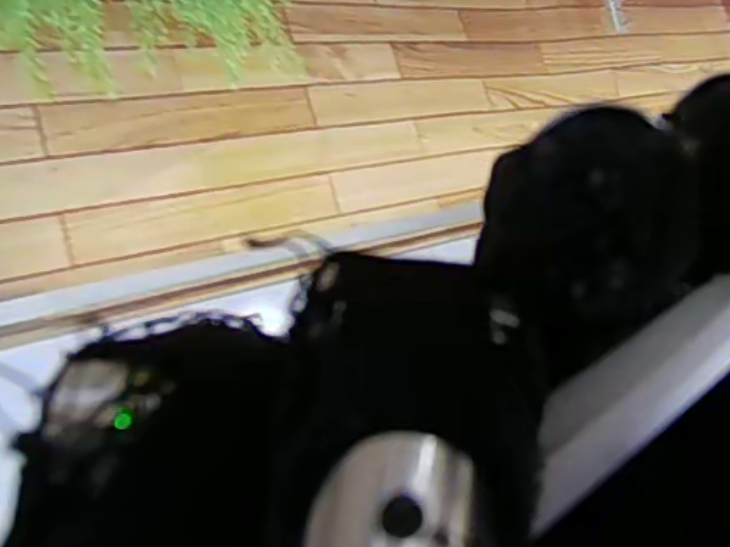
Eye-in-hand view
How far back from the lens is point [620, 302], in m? roughly 0.069 metres
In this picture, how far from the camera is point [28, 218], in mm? roughly 415 millimetres
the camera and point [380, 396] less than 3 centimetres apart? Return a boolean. false
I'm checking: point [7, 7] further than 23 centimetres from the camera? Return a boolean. true
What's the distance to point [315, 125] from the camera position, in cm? roughly 49.8 centimetres
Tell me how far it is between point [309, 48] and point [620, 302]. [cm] roughly 46.3 centimetres
